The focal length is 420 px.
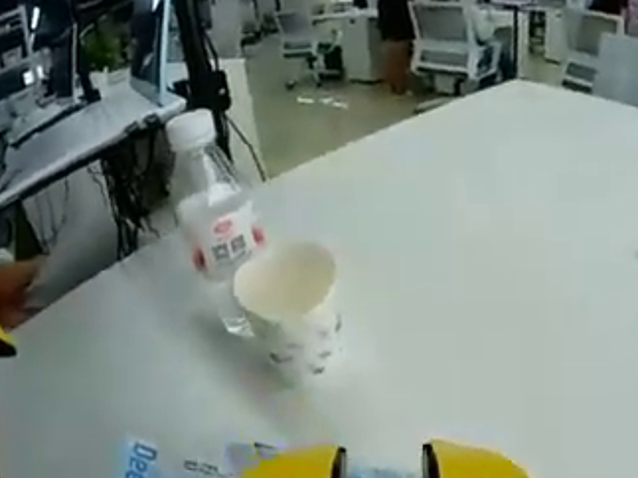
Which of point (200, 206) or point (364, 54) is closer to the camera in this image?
point (200, 206)

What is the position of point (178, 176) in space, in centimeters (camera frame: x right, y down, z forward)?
(-9.5, -4.2, 26.9)

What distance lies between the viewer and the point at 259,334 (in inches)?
9.87

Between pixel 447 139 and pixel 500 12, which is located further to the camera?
pixel 500 12

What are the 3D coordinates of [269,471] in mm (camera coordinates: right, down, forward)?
(-13, 54, 87)

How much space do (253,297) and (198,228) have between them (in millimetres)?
61

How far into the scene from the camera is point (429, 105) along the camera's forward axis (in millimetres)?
2983

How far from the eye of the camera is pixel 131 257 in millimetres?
468

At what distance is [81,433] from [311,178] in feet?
1.355

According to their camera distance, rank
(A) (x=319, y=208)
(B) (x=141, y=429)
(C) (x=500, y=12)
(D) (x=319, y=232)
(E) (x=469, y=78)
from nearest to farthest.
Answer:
(B) (x=141, y=429) < (D) (x=319, y=232) < (A) (x=319, y=208) < (E) (x=469, y=78) < (C) (x=500, y=12)

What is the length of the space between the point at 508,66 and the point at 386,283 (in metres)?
3.312

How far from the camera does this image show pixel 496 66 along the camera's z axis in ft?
8.615

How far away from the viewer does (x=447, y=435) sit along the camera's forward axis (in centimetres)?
22.5

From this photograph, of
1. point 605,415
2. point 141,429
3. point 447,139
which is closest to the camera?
point 605,415

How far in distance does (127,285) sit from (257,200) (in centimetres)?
19.7

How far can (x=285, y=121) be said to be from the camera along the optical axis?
11.024 feet

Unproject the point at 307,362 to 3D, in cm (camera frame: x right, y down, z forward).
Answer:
(-0.8, 7.8, 25.7)

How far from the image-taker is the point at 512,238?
1.249 ft

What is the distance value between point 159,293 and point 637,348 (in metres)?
0.431

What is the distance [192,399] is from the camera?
0.926 feet

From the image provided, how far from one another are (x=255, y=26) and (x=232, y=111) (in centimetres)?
352.3

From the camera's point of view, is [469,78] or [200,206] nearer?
[200,206]

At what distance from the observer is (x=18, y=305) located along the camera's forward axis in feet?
2.203
